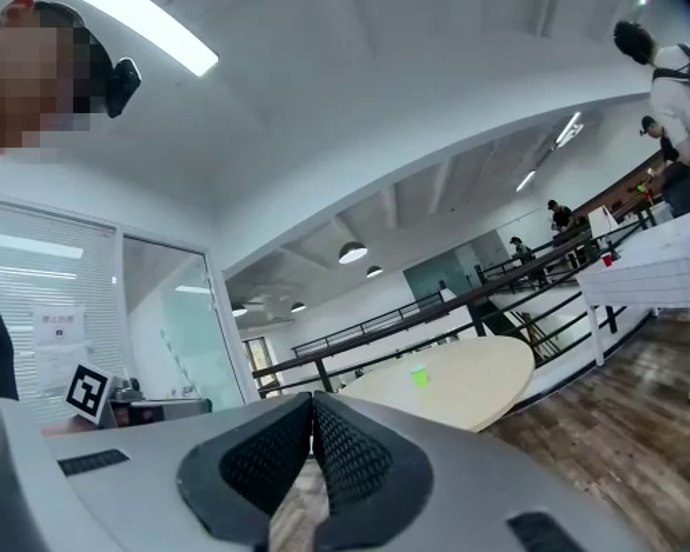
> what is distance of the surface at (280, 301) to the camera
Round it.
Roughly 18 feet.
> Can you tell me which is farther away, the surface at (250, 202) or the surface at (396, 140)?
The surface at (250, 202), by depth.
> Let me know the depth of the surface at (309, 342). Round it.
That's 25 feet.
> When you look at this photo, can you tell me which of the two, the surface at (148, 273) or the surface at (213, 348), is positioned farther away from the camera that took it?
It's the surface at (213, 348).
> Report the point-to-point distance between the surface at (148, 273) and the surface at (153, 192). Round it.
roughly 3 feet
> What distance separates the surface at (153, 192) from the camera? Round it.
I'd estimate 5 feet.
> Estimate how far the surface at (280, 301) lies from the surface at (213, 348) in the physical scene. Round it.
The distance is about 13 feet.
